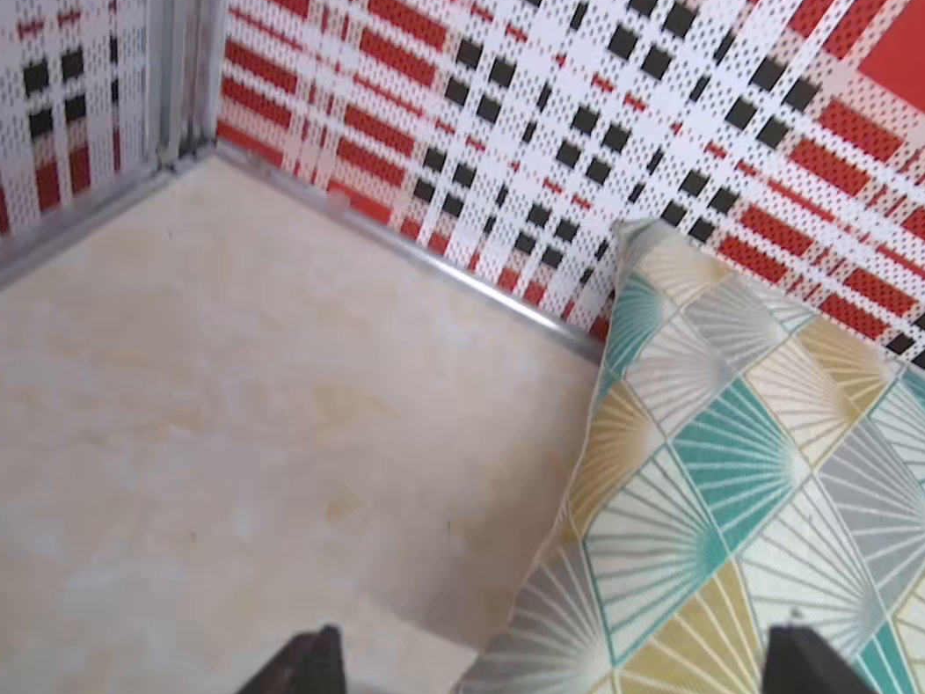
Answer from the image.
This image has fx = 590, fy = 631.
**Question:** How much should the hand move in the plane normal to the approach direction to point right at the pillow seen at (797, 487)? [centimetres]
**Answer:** 13.4 cm to the right, 13.2 cm down

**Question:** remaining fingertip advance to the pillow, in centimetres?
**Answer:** 18.9 cm

